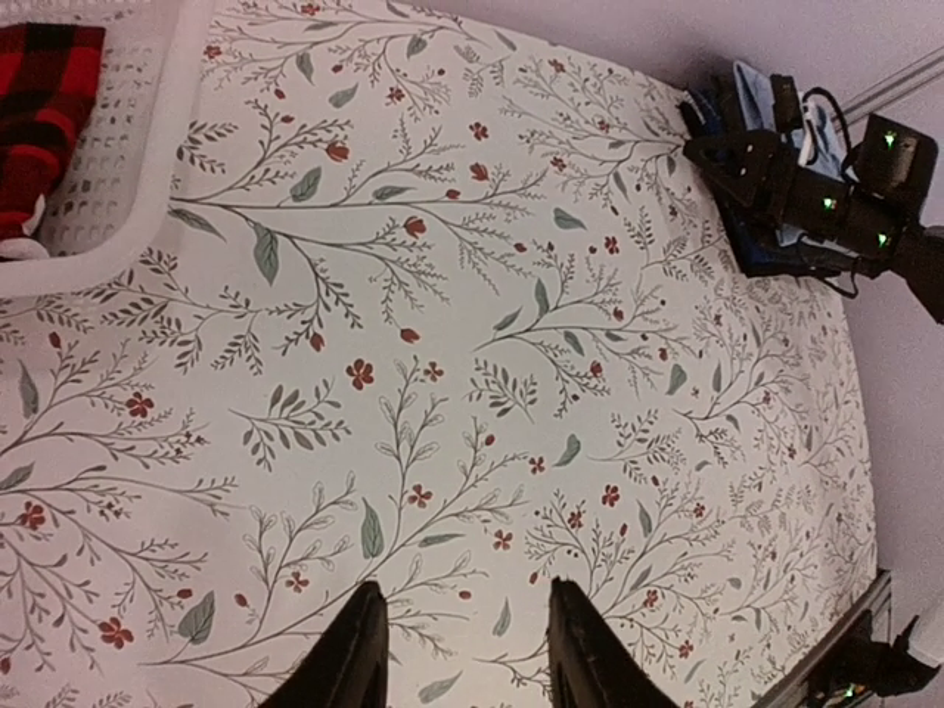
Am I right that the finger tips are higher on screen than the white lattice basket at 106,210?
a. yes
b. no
b
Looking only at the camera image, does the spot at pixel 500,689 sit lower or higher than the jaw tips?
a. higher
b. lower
b
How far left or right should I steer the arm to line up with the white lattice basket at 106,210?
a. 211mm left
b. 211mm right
a
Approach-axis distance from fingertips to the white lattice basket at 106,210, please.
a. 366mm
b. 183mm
b
